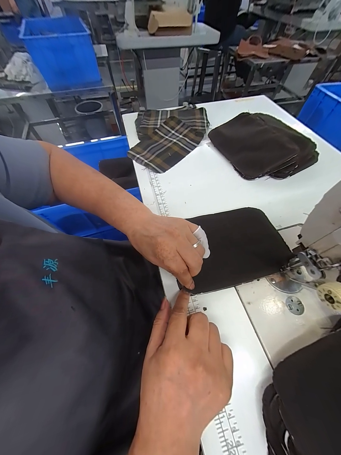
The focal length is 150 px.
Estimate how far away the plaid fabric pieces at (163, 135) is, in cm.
43.9
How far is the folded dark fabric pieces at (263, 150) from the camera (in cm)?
37.9
